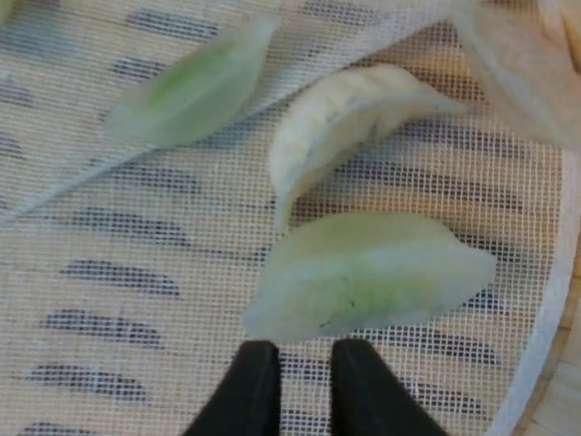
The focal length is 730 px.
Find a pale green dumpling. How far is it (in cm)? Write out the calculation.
Position in the image: (367, 270)
Endpoints: (258, 286), (486, 253)
Size in pixels = √((486 − 258)² + (286 − 253)²) = 230 px
Real size ≈ 6.1 cm
Distance = focal length × real size ÷ size in pixels = 730 × 6.1 ÷ 230 = 19.4 cm
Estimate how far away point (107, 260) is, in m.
0.196
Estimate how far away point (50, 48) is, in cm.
19.9
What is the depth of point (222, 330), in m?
0.196
